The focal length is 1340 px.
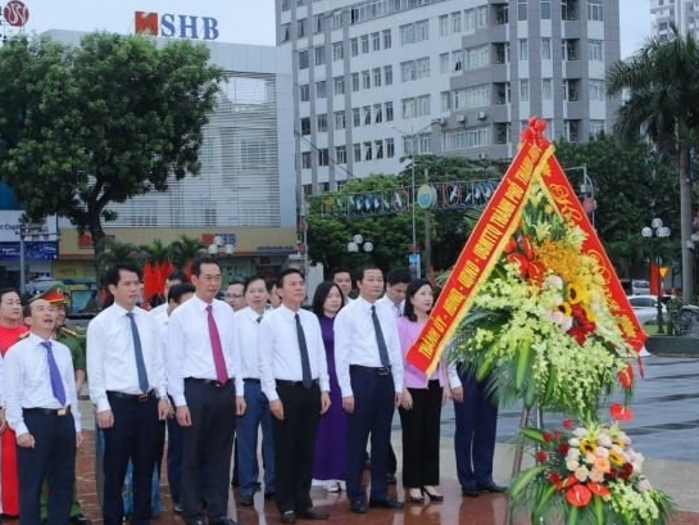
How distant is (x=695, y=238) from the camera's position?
50.6 meters

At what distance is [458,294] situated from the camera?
748 centimetres

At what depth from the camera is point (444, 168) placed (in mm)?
60871

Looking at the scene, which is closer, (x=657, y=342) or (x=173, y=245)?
(x=657, y=342)

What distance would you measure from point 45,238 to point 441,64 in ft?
89.6

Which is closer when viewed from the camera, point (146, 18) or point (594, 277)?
point (594, 277)

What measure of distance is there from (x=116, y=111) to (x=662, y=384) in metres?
27.0

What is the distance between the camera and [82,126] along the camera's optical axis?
4277 cm

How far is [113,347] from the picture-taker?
838 cm

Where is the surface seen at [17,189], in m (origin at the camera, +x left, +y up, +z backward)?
(10.93, 2.40, -43.96)

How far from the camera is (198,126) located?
148 feet

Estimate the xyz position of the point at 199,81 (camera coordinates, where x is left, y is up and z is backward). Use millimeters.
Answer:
(4952, 5962, -44203)

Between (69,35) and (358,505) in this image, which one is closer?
(358,505)

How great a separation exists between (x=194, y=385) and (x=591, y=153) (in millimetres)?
54306

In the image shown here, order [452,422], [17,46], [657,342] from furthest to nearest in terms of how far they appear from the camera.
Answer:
[17,46]
[657,342]
[452,422]

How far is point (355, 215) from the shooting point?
6167 cm

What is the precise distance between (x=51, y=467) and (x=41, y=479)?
0.12m

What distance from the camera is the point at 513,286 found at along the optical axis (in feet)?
24.1

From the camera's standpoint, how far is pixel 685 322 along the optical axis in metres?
31.0

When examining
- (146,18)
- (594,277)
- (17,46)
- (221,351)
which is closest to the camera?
(594,277)

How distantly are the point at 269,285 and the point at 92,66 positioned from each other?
110 feet

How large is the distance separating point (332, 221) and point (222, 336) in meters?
52.9

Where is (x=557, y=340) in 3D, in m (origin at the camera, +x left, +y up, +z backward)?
(-1.13, -0.42, -7.24)
